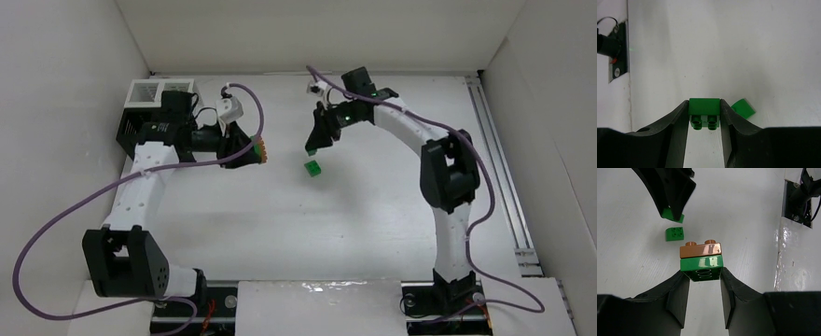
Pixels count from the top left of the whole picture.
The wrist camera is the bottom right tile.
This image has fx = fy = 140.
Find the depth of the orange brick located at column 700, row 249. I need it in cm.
Maybe 10.5cm.
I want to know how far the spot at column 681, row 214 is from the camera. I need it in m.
The camera is 0.276m from the spot at column 681, row 214.
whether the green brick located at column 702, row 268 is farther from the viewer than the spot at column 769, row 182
no
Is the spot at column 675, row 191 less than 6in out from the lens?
no
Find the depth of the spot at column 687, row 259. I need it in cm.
The camera is 10.3cm from the spot at column 687, row 259.
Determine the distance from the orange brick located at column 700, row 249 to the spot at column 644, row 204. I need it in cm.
I'd say 38.1cm.
